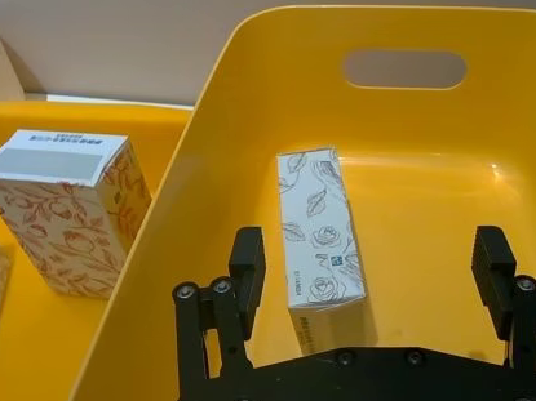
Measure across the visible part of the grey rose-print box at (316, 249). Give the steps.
Real span ~ 3.4 cm
Endpoints: (285, 254), (356, 244)
Span in pixels = sqrt((356 - 285)**2 + (254 - 244)**2) = 72 px
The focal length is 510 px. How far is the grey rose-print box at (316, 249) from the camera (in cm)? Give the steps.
Depth = focal length * real span / span in pixels = 510 * 3.4 / 72 = 24.1 cm
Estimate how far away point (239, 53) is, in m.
0.296
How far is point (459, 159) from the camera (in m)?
0.370
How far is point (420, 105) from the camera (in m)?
0.349
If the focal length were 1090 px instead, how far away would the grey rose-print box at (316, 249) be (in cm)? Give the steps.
Depth = focal length * real span / span in pixels = 1090 * 3.4 / 72 = 51.5 cm
